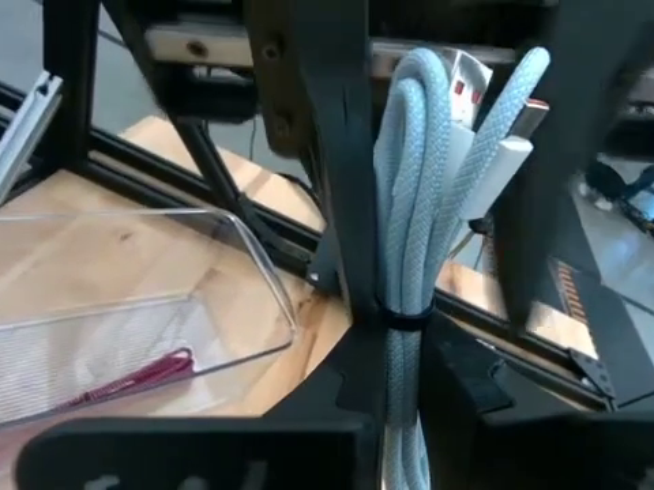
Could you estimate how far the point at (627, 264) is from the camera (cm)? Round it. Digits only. 311
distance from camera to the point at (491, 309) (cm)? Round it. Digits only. 62
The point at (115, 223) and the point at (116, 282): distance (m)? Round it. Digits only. 0.08
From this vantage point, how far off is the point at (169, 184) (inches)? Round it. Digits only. 22
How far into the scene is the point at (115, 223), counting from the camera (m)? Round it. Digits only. 0.49
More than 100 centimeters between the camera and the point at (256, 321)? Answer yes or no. no
